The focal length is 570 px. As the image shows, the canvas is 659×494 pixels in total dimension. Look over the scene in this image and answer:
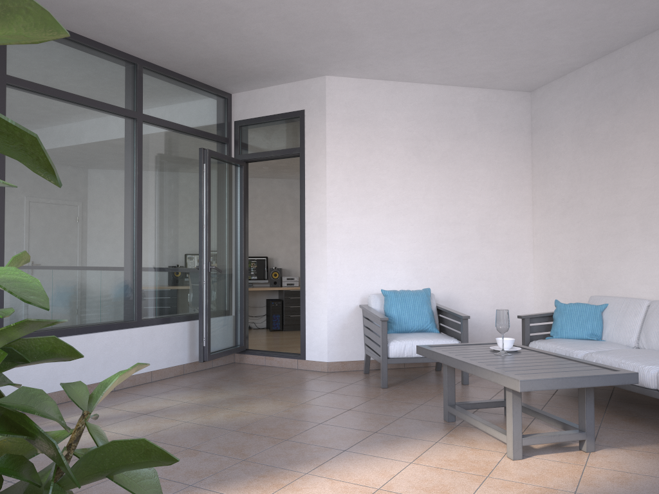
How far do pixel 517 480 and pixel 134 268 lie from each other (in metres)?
3.60

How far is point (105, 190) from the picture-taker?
480 centimetres

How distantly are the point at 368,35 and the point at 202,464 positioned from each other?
3425 millimetres

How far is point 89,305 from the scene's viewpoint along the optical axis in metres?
4.64

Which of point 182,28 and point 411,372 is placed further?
point 411,372

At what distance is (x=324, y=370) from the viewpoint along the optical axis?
5.54m

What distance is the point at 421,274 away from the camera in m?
5.80

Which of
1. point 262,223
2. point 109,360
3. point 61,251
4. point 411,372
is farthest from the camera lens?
point 262,223

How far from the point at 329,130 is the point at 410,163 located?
897 millimetres

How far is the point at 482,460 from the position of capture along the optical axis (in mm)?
3033

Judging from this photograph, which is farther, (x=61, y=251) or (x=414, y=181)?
(x=414, y=181)

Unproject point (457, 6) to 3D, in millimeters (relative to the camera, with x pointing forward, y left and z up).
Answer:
(4115, -921, 1733)

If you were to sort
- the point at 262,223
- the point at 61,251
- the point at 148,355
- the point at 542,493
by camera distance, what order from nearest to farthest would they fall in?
the point at 542,493 < the point at 61,251 < the point at 148,355 < the point at 262,223

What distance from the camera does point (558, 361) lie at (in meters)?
3.38

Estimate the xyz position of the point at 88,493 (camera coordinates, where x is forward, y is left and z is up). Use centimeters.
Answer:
(263, 111, -114)

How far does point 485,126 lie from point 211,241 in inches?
122

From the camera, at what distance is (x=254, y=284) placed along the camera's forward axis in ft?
33.5

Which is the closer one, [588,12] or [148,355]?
[588,12]

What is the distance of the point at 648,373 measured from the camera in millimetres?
3619

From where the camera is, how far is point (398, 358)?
4.84 metres

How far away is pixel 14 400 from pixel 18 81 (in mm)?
4623

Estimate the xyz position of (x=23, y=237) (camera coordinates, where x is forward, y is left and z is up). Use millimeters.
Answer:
(4168, 2235, 73)

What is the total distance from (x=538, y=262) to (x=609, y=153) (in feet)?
4.69
